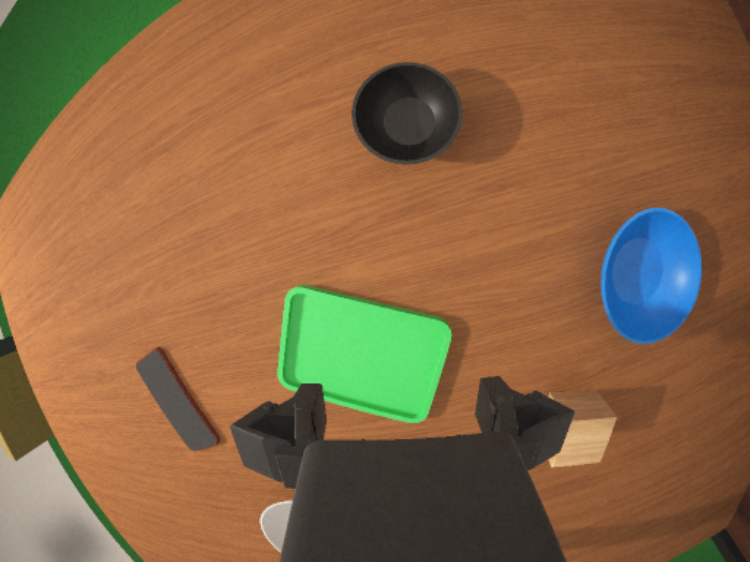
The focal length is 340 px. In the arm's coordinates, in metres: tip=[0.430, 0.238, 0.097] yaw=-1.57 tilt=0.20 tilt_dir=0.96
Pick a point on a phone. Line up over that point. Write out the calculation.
Phone: pixel (176, 401)
Spot straight below the gripper: (416, 320)
Error right in the picture ~ -0.294 m
Error up in the picture ~ -0.122 m
Picture right, in the arm's axes = (cos(yaw), sin(yaw)) = (cos(-1.57), sin(-1.57)) = (0.001, -1.000)
Picture up, in the arm's axes = (-sin(yaw), cos(yaw)) = (1.000, 0.001)
Move = error right * picture right + error up * picture up = -0.294 * (0.001, -1.000) + (-0.122) * (1.000, 0.001) = (-0.122, 0.294) m
Goal = tip + move = (0.430, 0.238) + (-0.122, 0.294) = (0.308, 0.532) m
Length of the move = sqrt((-0.122)**2 + 0.294**2) = 0.318 m
Lined up to begin with (within 0.02 m)? 0.318 >= 0.02, so no
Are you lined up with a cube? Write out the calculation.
Cube: pixel (585, 428)
Spot straight below the gripper: (416, 320)
Error right in the picture ~ 0.152 m
Error up in the picture ~ -0.083 m
Picture right, in the arm's axes = (cos(yaw), sin(yaw)) = (cos(-1.57), sin(-1.57)) = (0.001, -1.000)
Picture up, in the arm's axes = (-sin(yaw), cos(yaw)) = (1.000, 0.001)
Move = error right * picture right + error up * picture up = 0.152 * (0.001, -1.000) + (-0.083) * (1.000, 0.001) = (-0.083, -0.152) m
Goal = tip + move = (0.430, 0.238) + (-0.083, -0.152) = (0.347, 0.086) m
Length of the move = sqrt((-0.083)**2 + (-0.152)**2) = 0.173 m
Lined up (within 0.02 m)? 0.173 >= 0.02, so no
